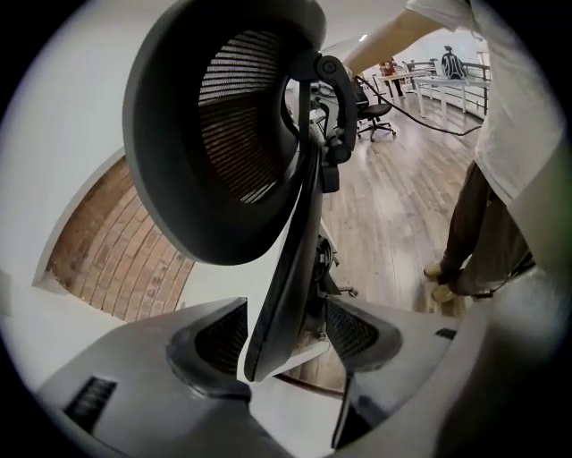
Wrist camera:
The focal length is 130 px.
(1) Give the 3D distance separating the spot at (382, 218) and the spot at (350, 197).
[a] 205 millimeters [b] 311 millimeters [c] 718 millimeters [d] 473 millimeters
Solution: d
(2) please estimate depth for the spot at (382, 218)
[a] 1094 millimeters [b] 2394 millimeters
Solution: a
(3) Length of the straight line joining the spot at (378, 164) and the spot at (382, 201)?
[a] 440 millimeters [b] 720 millimeters
Solution: b
(4) I'm trying to figure out how much farther back the spot at (382, 201) is than the spot at (406, 207). Any idea?
[a] 178 millimeters [b] 367 millimeters [c] 86 millimeters [d] 760 millimeters
Solution: a
(5) I wonder if the spot at (350, 197) is further away from the camera than the spot at (365, 220).
[a] No [b] Yes
Solution: b
(6) Which object has the greater depth, the spot at (378, 164) or the spot at (185, 267)?
[a] the spot at (185, 267) [b] the spot at (378, 164)
Solution: b
(7) How far do you reckon the spot at (185, 267) is from the spot at (406, 207)?
[a] 1798 millimeters [b] 3708 millimeters
Solution: a
